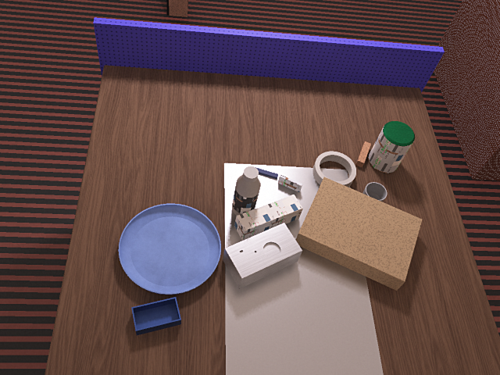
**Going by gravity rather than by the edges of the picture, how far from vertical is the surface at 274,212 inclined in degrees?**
90

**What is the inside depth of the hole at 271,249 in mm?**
4

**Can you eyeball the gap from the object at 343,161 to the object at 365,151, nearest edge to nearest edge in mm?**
18

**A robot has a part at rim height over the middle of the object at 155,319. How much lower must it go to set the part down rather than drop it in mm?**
22

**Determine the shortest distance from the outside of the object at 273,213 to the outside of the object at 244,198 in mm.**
8

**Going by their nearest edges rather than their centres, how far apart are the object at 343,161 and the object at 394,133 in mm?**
52

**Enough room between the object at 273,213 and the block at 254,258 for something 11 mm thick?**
Yes

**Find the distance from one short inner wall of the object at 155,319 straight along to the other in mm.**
77

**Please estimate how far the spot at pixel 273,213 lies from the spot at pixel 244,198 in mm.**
73

